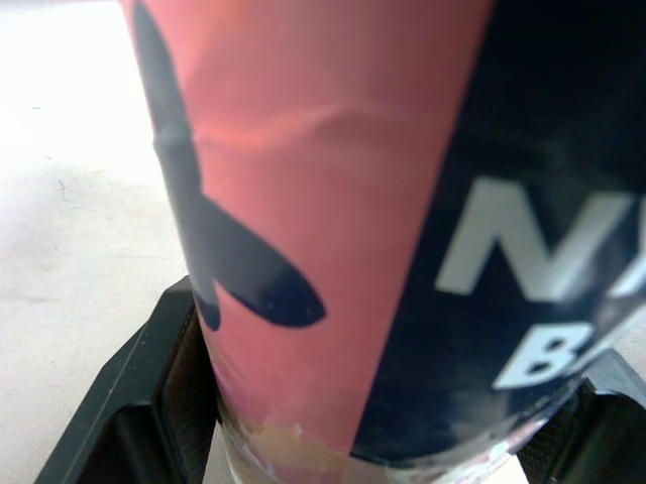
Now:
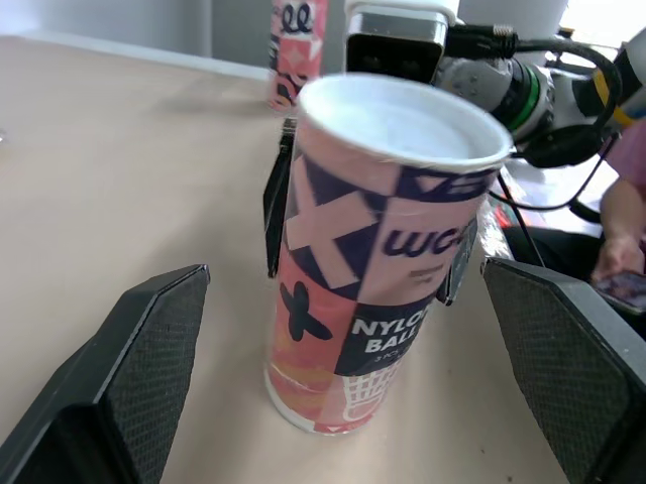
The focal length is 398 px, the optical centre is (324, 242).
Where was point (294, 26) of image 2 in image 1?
out of view
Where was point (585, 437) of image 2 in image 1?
on the gripper
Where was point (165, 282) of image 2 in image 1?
on the gripper
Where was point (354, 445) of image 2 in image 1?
out of view
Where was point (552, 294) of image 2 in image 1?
on the gripper
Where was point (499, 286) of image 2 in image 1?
on the gripper
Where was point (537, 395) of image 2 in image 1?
on the gripper
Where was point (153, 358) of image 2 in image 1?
on the gripper
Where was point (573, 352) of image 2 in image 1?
on the gripper
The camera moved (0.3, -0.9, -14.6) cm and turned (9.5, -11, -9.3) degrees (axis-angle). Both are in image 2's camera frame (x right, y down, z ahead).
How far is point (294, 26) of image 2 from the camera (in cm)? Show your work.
Match in image 1: out of view, so can't triangulate
Depth ≈ 47.3 cm
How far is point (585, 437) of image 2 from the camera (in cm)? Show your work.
Match in image 1: it moves with the camera, so can't triangulate
Depth ≈ 6.4 cm
